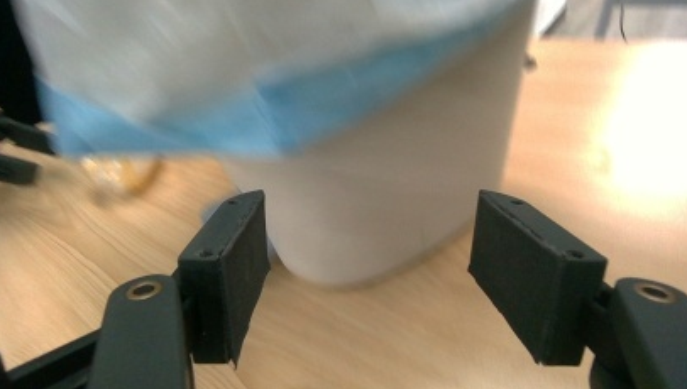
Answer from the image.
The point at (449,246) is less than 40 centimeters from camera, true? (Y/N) Y.
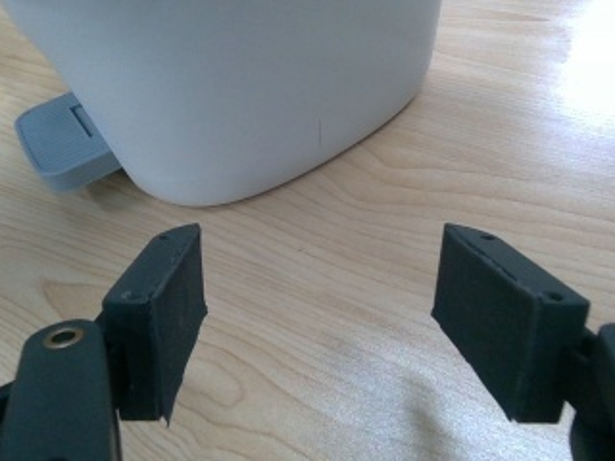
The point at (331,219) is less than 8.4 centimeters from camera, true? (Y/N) N.
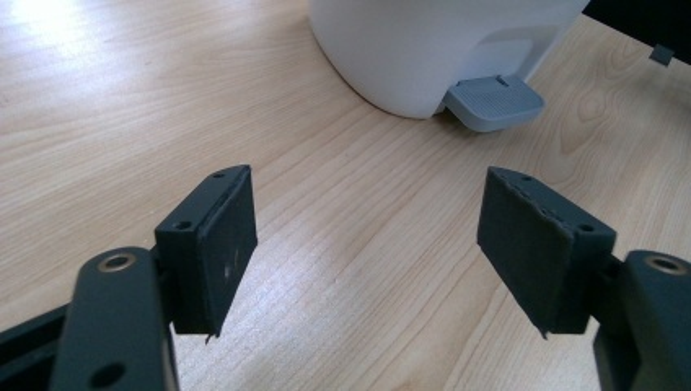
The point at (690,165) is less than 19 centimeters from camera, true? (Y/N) N.
